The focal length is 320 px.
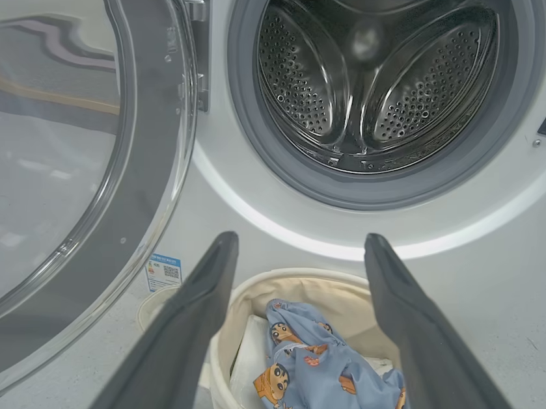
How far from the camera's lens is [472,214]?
0.401 metres

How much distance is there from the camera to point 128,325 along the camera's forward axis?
0.618 metres

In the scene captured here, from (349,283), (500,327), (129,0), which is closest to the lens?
(129,0)

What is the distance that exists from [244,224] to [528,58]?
15.59 inches

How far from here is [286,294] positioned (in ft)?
1.604

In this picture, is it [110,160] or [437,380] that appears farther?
[110,160]

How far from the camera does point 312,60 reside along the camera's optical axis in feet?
2.208

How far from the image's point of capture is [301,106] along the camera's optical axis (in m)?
0.726

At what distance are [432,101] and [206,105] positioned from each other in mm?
515

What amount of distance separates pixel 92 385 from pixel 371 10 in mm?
813

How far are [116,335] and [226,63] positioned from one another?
0.512 m

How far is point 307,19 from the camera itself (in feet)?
2.041

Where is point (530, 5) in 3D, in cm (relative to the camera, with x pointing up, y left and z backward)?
(18.8, -23.9, -26.3)

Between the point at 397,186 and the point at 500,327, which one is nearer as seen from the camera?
the point at 397,186

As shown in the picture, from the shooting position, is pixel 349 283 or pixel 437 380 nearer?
pixel 437 380

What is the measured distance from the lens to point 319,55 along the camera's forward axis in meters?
0.663

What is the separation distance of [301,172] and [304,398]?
0.269m

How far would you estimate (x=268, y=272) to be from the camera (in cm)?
47.4

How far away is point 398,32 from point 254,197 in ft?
1.470

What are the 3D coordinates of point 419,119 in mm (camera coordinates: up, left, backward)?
(193, -329, -685)

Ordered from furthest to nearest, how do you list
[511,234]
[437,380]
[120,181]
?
1. [511,234]
2. [120,181]
3. [437,380]

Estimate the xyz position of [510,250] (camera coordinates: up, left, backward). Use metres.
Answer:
(-0.064, -0.326, -0.399)

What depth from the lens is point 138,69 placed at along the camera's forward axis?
0.263 metres
